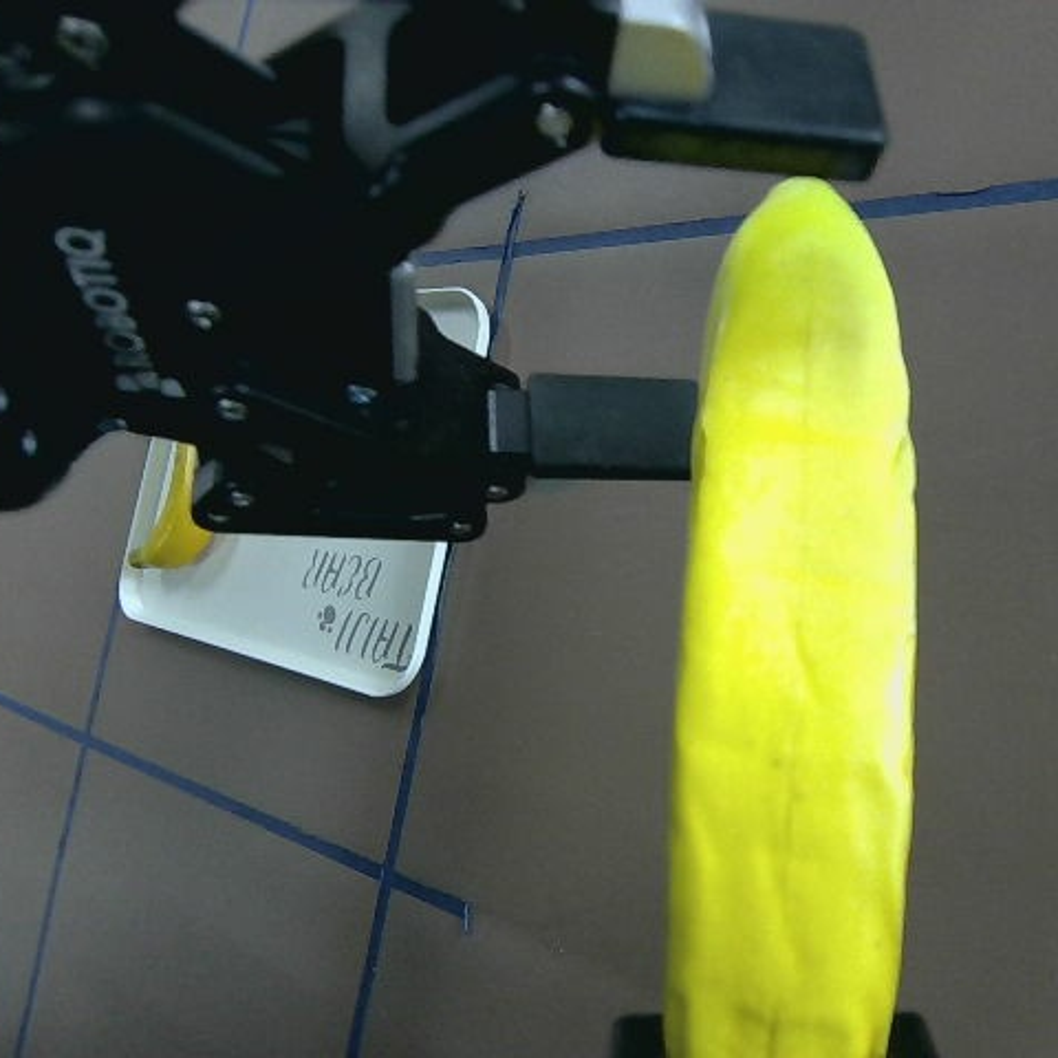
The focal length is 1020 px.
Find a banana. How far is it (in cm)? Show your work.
Pixel: (792, 770)
Endpoints: (683, 615), (914, 626)
Size in the image = √((914 - 683)² + (626 - 615)²) = 231 px
Physical size ≈ 3.0 cm
Distance from the camera = focal length × physical size / size in the image = 1020 × 3.0 / 231 = 13.2 cm
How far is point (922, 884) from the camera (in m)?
0.43
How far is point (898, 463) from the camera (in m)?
0.14
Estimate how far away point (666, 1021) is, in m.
0.12
